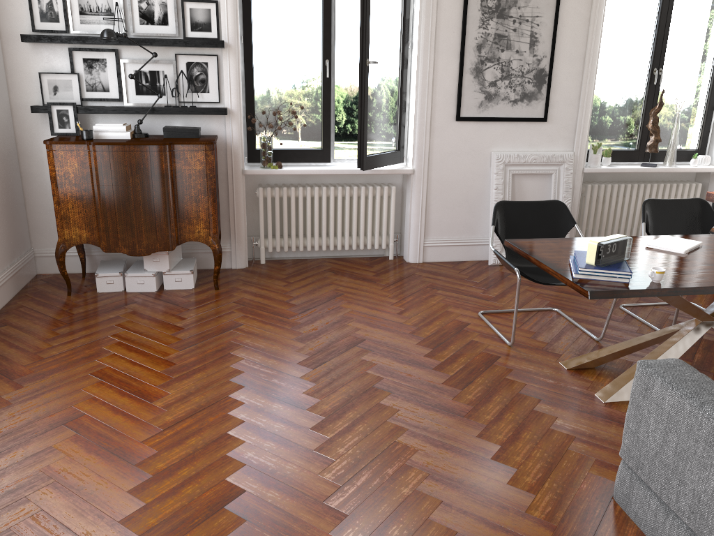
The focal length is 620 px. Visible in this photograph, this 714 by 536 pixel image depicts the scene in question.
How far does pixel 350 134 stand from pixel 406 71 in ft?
10.5

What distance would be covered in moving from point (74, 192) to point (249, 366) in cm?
209

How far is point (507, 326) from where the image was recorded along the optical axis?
4.47 meters

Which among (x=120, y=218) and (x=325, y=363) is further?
(x=120, y=218)

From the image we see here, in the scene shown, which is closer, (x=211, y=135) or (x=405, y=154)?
(x=211, y=135)

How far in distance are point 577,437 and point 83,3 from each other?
4.70 meters

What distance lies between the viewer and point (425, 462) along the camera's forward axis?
113 inches

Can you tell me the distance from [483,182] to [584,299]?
151cm

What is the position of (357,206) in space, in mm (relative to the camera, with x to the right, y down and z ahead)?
(3, -713, 5863)

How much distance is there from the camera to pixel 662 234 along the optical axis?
4648mm

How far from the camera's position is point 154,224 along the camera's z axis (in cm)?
478

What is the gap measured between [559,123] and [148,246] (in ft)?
12.7

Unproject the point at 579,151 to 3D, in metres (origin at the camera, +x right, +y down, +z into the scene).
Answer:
(2.13, -1.25, 5.92)

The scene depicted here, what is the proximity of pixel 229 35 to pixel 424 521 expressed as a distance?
13.7 ft

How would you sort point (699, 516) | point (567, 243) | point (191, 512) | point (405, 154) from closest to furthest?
point (699, 516) < point (191, 512) < point (567, 243) < point (405, 154)

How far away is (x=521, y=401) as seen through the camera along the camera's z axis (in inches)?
135

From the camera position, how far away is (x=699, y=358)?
402 cm

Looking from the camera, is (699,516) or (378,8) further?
(378,8)

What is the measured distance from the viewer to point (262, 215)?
18.8 ft

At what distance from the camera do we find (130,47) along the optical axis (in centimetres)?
500

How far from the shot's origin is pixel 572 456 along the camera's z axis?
2938 mm

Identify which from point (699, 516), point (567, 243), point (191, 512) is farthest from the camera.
point (567, 243)

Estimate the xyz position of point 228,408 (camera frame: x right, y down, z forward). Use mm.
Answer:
(-685, 677, 3294)
